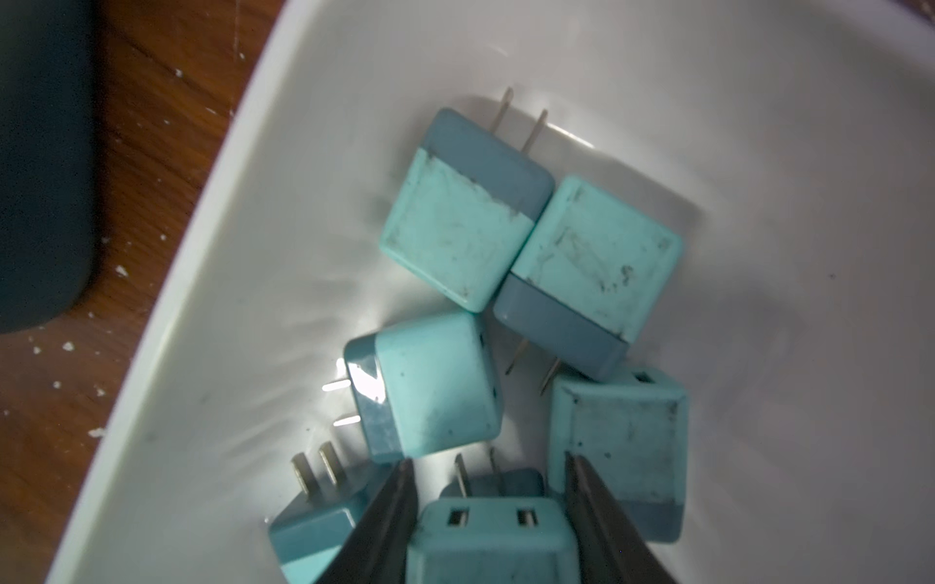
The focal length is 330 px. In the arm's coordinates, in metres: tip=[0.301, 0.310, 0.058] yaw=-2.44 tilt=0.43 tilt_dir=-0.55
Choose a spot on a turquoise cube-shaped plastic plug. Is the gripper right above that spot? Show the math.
Turquoise cube-shaped plastic plug: pixel (621, 420)
Where the gripper would land: (491, 483)
Gap right in the picture ≈ 0.036 m
Gap up in the picture ≈ 0.018 m
Picture right, in the arm's axes = (cos(yaw), sin(yaw)) = (cos(-2.44), sin(-2.44)) = (-0.764, -0.645)
Picture up, in the arm's axes = (-sin(yaw), cos(yaw)) = (0.645, -0.764)
Move = gap right · picture right + gap up · picture up = 0.036 · (-0.764, -0.645) + 0.018 · (0.645, -0.764) = (-0.016, -0.037) m
Goal = tip + move = (0.301, 0.310) + (-0.016, -0.037) = (0.285, 0.273) m
Distance to move = √((-0.016)² + (-0.037)²) = 0.040 m
Lined up (within 0.02 m)? 0.040 ≥ 0.02, so no
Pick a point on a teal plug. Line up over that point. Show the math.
Teal plug: pixel (420, 380)
Where the gripper would land: (491, 483)
Gap right in the picture ≈ -0.023 m
Gap up in the picture ≈ 0.026 m
Picture right, in the arm's axes = (cos(yaw), sin(yaw)) = (cos(-2.44), sin(-2.44)) = (-0.764, -0.645)
Picture up, in the arm's axes = (-sin(yaw), cos(yaw)) = (0.645, -0.764)
Move = gap right · picture right + gap up · picture up = -0.023 · (-0.764, -0.645) + 0.026 · (0.645, -0.764) = (0.034, -0.005) m
Goal = tip + move = (0.301, 0.310) + (0.034, -0.005) = (0.335, 0.305) m
Distance to move = √(0.034² + (-0.005)²) = 0.034 m
Already lined up (within 0.02 m)? 0.034 ≥ 0.02, so no
